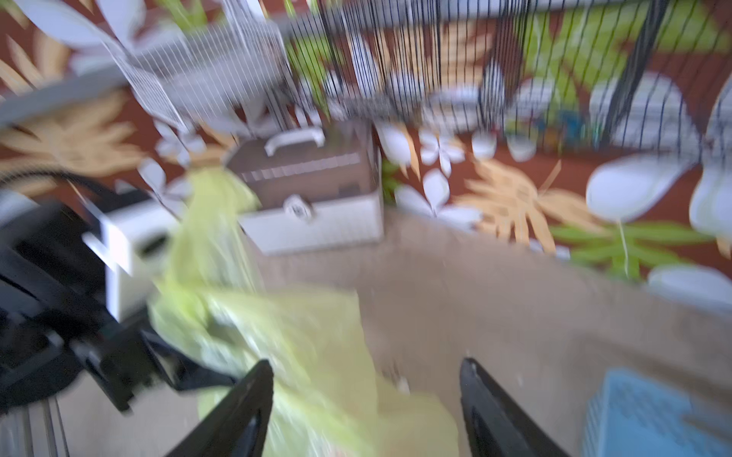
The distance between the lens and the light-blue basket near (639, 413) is 11 inches.
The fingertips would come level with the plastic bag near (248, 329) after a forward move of 2 inches.
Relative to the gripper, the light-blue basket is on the right.
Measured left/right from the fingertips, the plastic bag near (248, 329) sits 3 inches to the left.
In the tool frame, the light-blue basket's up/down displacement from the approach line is 9 inches down.
